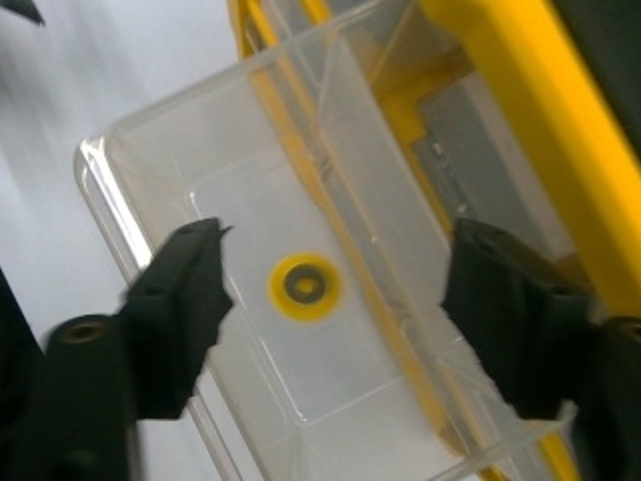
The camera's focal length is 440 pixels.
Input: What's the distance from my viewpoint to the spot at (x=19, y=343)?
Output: Roughly 426 millimetres.
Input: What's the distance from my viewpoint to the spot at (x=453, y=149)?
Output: Roughly 199 millimetres.
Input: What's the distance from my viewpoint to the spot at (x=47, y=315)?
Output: Roughly 371 millimetres.
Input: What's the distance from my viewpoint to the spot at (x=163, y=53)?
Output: Roughly 397 millimetres.
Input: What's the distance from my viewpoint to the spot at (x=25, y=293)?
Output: Roughly 370 millimetres.
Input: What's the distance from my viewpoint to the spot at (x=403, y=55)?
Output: Roughly 162 millimetres.
